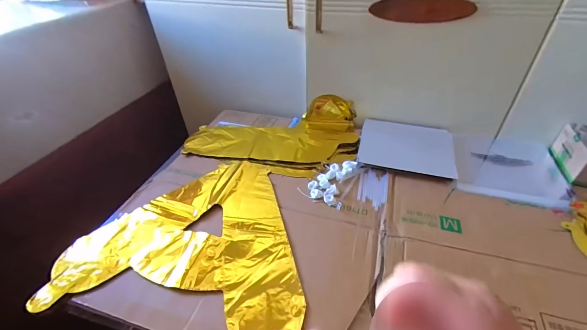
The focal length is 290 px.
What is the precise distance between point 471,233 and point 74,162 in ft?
3.394

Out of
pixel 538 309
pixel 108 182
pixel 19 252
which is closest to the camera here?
pixel 538 309

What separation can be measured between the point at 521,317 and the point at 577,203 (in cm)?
28.2

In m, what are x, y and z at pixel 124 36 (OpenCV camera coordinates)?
(-0.629, -0.480, 1.088)

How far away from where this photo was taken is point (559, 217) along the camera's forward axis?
51.5 cm

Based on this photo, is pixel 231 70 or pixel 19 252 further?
pixel 231 70

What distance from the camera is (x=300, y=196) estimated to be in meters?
0.566

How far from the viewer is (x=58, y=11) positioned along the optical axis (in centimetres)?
108.6

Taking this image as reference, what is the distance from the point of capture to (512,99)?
638 millimetres

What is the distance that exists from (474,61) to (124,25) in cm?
113.1

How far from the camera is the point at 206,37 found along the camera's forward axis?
0.980 meters

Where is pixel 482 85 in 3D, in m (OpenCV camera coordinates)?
(0.411, -0.172, 0.636)

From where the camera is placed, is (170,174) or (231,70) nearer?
(170,174)

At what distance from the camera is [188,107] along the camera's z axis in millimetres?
1050

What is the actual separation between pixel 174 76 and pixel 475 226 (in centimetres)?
94.5

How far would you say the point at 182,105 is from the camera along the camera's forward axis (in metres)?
1.038

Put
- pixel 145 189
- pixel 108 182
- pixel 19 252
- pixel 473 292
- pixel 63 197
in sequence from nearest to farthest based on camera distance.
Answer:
pixel 473 292, pixel 145 189, pixel 19 252, pixel 63 197, pixel 108 182

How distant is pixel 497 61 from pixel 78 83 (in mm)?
1217

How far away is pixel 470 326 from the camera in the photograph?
0.156 m

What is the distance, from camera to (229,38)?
39.81 inches

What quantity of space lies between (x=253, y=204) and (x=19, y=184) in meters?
0.636

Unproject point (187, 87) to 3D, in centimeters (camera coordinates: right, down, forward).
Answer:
(-36.8, -27.0, 101.7)

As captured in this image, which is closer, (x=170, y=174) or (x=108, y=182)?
(x=170, y=174)
